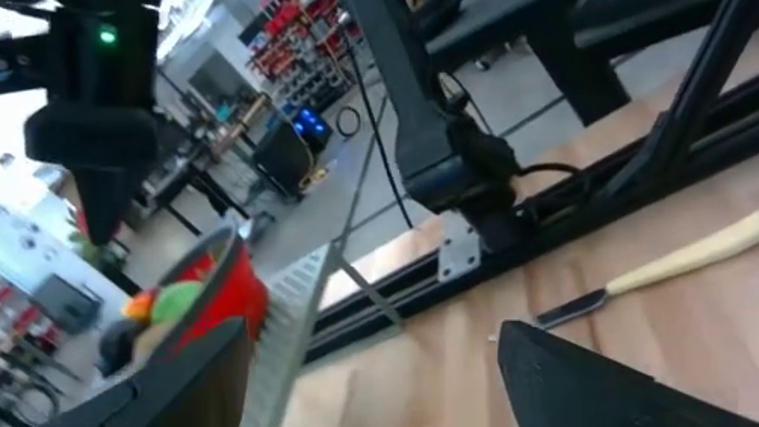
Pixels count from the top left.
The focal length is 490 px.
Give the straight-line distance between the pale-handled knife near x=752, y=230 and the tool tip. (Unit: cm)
The distance separating the pale-handled knife near x=752, y=230 from the fingertips is 35.0 cm.
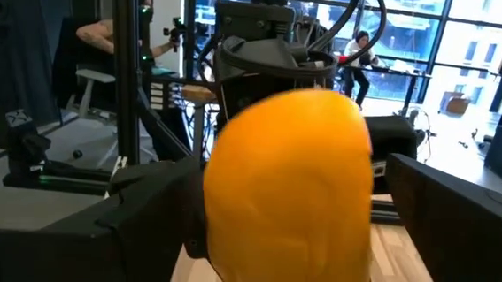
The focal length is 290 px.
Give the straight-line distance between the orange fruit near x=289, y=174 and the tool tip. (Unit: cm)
The distance separating the orange fruit near x=289, y=174 from the fingertips is 4.0 cm.
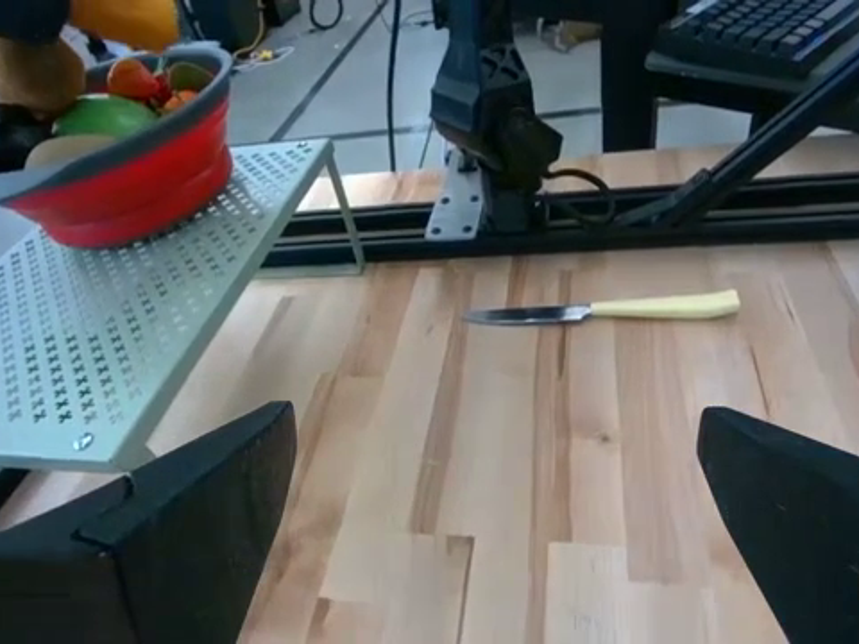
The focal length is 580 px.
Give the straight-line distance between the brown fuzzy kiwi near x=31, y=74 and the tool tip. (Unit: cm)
The distance separating the brown fuzzy kiwi near x=31, y=74 from the fingertips is 40.7 cm.
